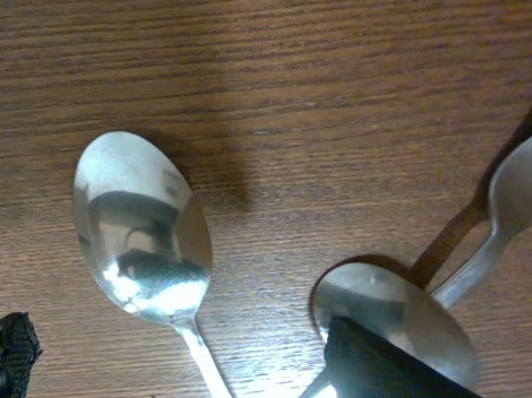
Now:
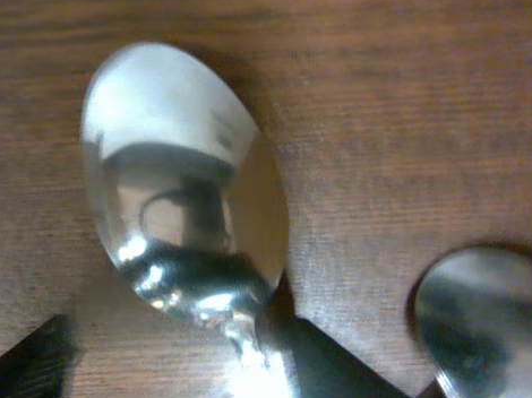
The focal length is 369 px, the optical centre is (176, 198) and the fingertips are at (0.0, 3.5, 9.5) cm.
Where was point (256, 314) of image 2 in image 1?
[195, 313]
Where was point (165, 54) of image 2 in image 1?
[129, 141]
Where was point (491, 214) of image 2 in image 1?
[359, 239]
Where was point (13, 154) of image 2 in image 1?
[25, 207]
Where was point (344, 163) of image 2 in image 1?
[256, 206]
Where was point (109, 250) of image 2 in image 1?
[92, 271]
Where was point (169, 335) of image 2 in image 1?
[139, 332]
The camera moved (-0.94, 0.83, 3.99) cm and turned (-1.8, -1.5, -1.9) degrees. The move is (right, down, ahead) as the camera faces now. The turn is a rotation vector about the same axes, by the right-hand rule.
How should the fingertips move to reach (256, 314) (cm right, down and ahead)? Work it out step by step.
In image 1: (195, 313)
Lens distortion: small
Without the rotation = (195, 313) rotated by (1.8, 1.5, 1.9) degrees = (201, 301)
Disparity in x = 201 − 256 = -55 px
Pixels from centre = 201 − 176 = 25 px
Depth = (focal length × move right − pixels from centre × move ahead) ÷ disparity = (369 × (-0.94) − 25 × 3.99) ÷ (-55) = (-346.86 − 99.75) ÷ (-55) = -446.61 ÷ (-55) = 8.1 cm
Right of the camera = (x − centre x) × depth ÷ focal length = (256 − 176) × 8.1 ÷ 369 = 1.8 cm
Down from the camera = (y − centre y) × depth ÷ focal length = (314 − 198) × 8.1 ÷ 369 = 2.5 cm
Offset = (right, down, depth) − fingertips = (1.8, 2.5, 8.1) − (0.0, 3.5, 9.5) = (1.8, -1.0, -1.4) cm
Between the fingers? maybe
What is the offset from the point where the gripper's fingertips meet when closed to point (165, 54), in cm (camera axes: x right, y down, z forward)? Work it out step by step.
In image 1: (129, 141)
Lens distortion: small
Without the rotation = (129, 141) rotated by (1.8, 1.5, 1.9) degrees = (141, 128)
Disparity in y = 128 − 54 = 74 px
Pixels from centre = 128 − 198 = -70 px
Depth = (focal length × move down − pixels from centre × move ahead) ÷ disparity = (369 × 0.83 − (-70) × 3.99) ÷ 74 = (306.27 − (-279.3)) ÷ 74 = 585.57 ÷ 74 = 7.9 cm
Right of the camera = (x − centre x) × depth ÷ focal length = (165 − 176) × 7.9 ÷ 369 = -0.2 cm
Down from the camera = (y − centre y) × depth ÷ focal length = (54 − 198) × 7.9 ÷ 369 = -3.1 cm
Offset = (right, down, depth) − fingertips = (-0.2, -3.1, 7.9) − (0.0, 3.5, 9.5) = (-0.2, -6.6, -1.6) cm
Between the fingers? no
